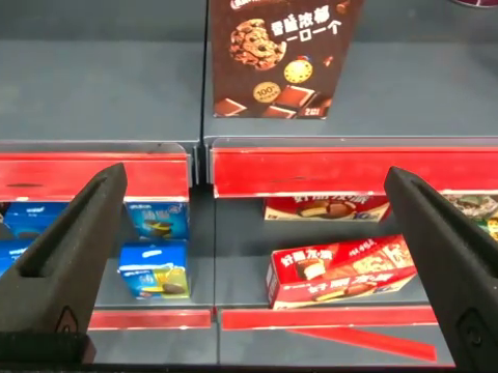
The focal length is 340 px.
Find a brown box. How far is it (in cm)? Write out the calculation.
Location: (280, 37)
Endpoints: (213, 59), (343, 59)
Size in pixels = 343 - 213 = 130 px
Real size ≈ 8.9 cm
Depth = focal length × real size / size in pixels = 340 × 8.9 / 130 = 23.3 cm
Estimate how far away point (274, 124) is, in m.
0.273
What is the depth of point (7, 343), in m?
0.060
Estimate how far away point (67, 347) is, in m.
0.061
